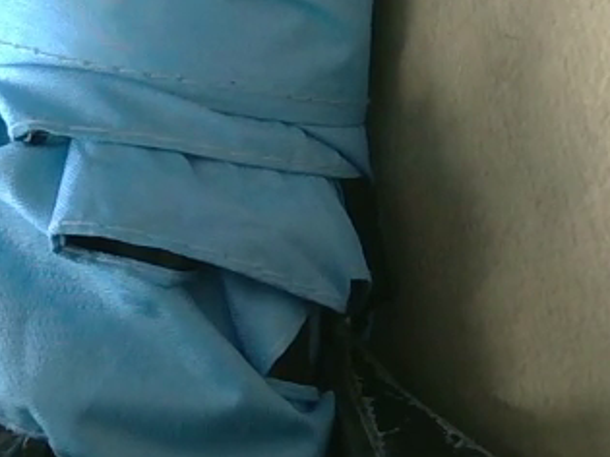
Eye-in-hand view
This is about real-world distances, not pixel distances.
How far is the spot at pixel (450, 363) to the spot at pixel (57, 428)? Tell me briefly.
Estimated: 2.2 inches.
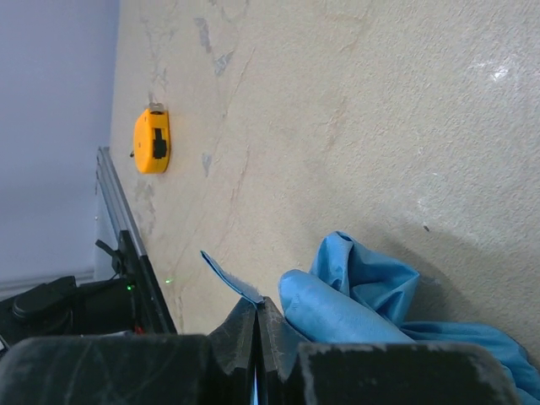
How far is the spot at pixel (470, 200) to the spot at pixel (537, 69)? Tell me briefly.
Estimated: 1.5 inches.
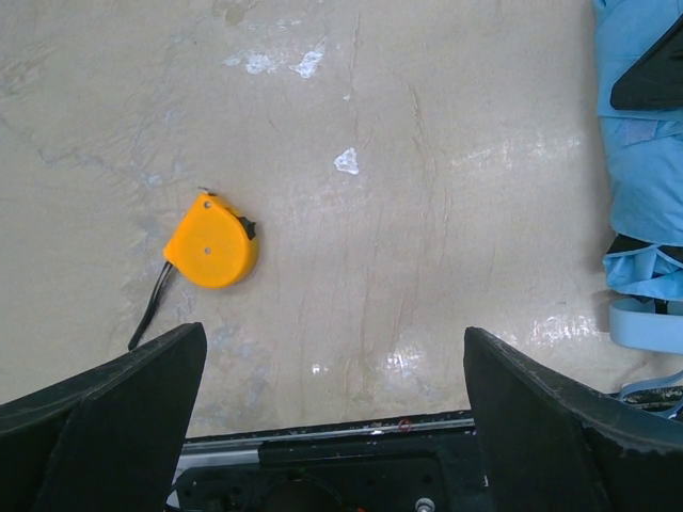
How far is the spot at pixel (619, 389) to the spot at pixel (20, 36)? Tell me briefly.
Estimated: 19.4 inches.
